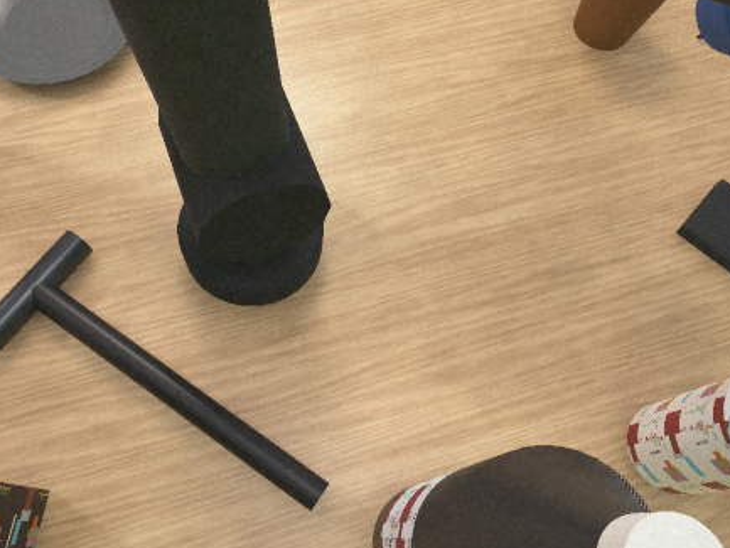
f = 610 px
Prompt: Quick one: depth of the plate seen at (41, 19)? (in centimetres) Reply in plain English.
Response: Roughly 60.2 centimetres.

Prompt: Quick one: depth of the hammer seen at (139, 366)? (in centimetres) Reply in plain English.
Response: Roughly 45.5 centimetres.

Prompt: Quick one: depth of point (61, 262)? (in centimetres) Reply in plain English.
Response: Roughly 48.3 centimetres.

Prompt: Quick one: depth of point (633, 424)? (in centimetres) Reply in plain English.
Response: Roughly 50.0 centimetres.

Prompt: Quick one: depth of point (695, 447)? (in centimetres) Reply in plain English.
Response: Roughly 42.0 centimetres.

